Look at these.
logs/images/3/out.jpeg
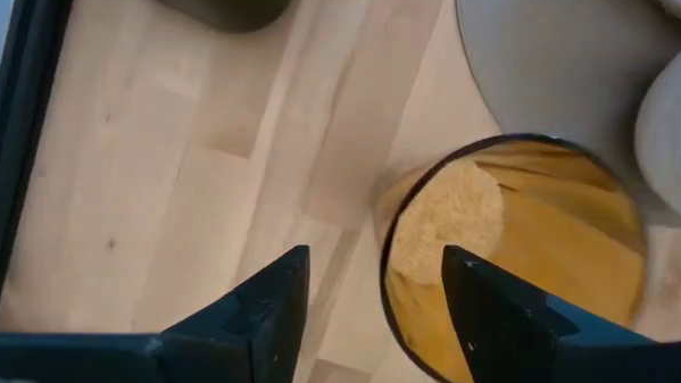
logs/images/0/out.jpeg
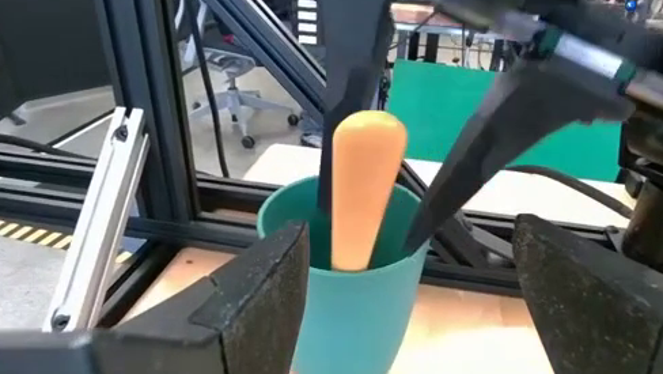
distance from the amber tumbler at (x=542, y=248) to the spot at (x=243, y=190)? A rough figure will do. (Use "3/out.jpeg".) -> About 24 cm apart.
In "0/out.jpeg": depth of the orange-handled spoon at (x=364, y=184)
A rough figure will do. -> I'd say 13 cm.
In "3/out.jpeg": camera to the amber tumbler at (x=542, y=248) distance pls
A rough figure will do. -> 29 cm from the camera.
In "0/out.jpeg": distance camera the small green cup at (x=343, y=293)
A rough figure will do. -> I'd say 18 cm.
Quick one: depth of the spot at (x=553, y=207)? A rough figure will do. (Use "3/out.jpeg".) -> 28 cm from the camera.
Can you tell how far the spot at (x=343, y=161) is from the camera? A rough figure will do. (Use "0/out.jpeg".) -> That's 13 cm.
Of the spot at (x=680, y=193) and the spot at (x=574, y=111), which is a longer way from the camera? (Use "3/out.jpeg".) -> The more distant is the spot at (x=574, y=111).
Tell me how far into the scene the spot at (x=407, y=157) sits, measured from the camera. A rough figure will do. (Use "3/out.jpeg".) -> It's about 28 cm away.
